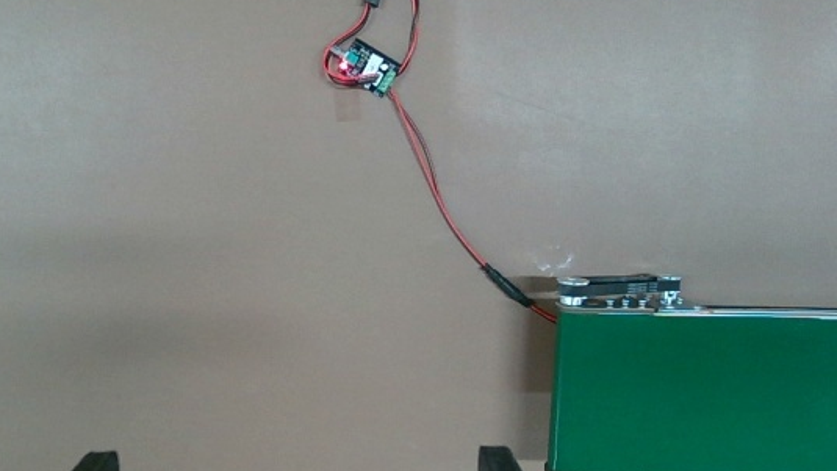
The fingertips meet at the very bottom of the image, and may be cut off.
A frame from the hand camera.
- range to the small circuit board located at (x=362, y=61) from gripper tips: 0.44 m
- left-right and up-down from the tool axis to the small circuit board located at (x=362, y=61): right 0.03 m; up 0.18 m
